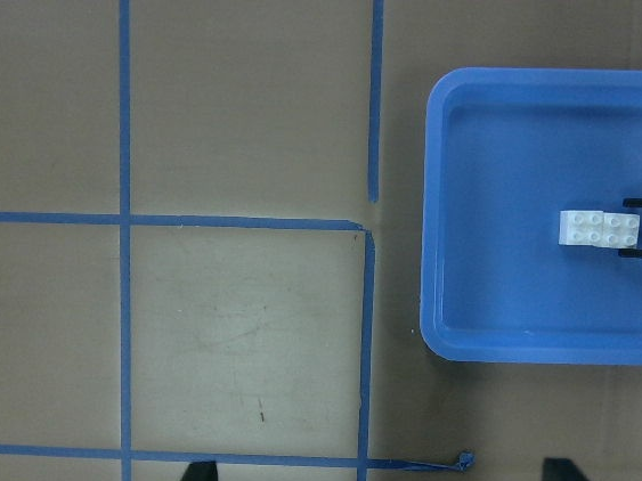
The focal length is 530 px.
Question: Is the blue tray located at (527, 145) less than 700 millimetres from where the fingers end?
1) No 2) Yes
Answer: 2

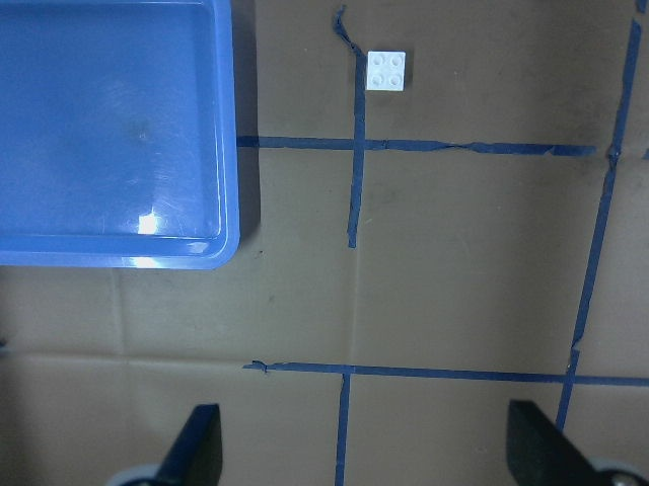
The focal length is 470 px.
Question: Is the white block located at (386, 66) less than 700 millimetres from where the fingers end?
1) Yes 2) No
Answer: 1

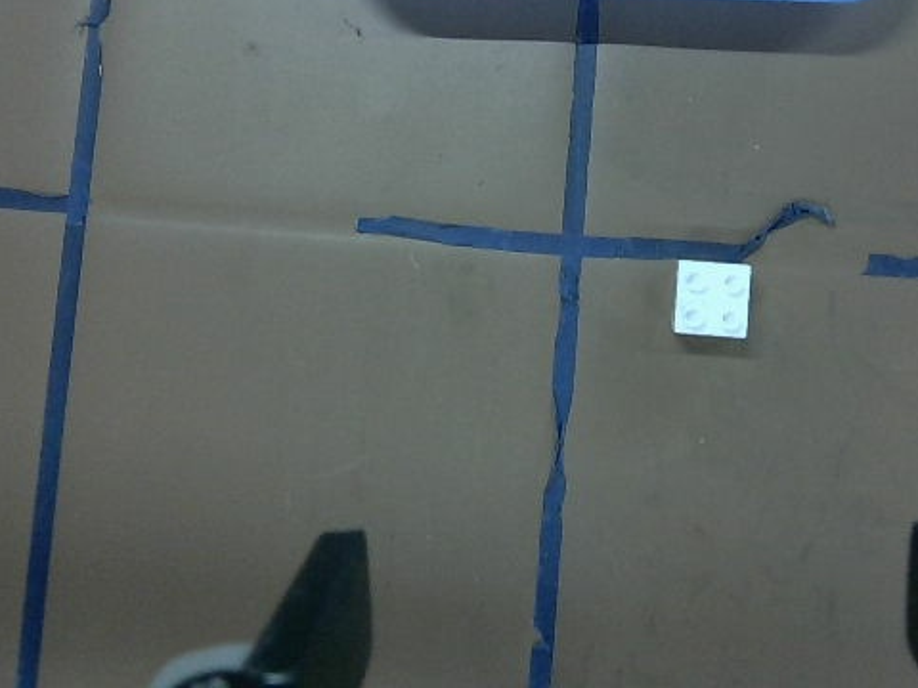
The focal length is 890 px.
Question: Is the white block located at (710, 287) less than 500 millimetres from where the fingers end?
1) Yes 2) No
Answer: 1

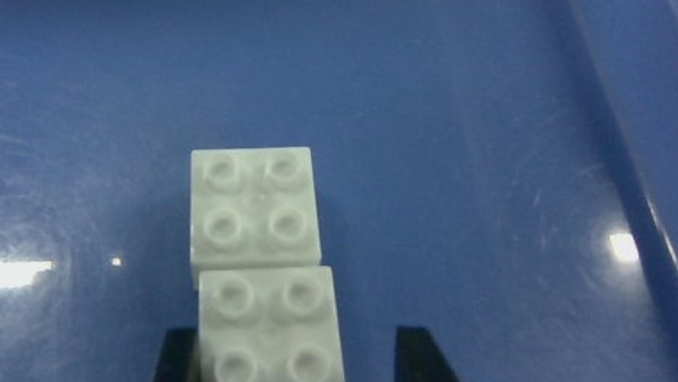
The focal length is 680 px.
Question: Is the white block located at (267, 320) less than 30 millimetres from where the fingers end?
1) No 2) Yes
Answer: 2

